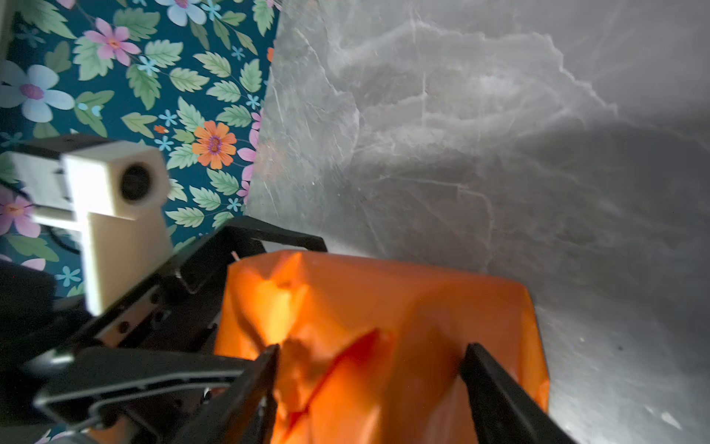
At what distance from the camera does the spot at pixel (213, 226) appear in mm? No need to be exact.
Answer: 621 millimetres
How much more distant from the viewpoint is the spot at pixel (602, 393) than the spot at pixel (336, 317) in mm? No need to be exact.
Answer: 45 millimetres
Which one is more distant from the lens: the spot at pixel (540, 259) or the spot at pixel (329, 47)?
Answer: the spot at pixel (329, 47)
